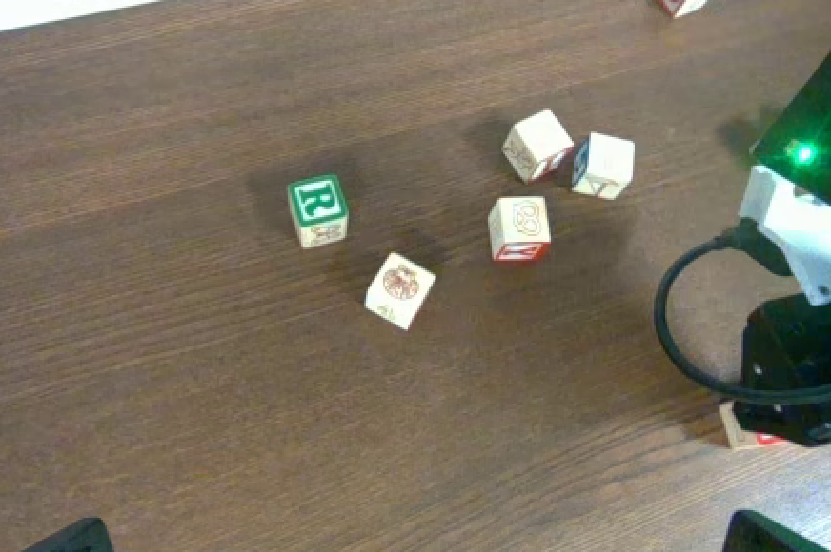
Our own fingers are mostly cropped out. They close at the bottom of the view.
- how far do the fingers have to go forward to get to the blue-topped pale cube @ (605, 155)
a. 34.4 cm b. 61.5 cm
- a.
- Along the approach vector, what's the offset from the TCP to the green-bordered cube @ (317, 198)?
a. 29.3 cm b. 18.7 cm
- a.
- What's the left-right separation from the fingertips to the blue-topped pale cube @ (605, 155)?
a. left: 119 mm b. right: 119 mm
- b.
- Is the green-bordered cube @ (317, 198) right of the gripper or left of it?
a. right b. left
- b.
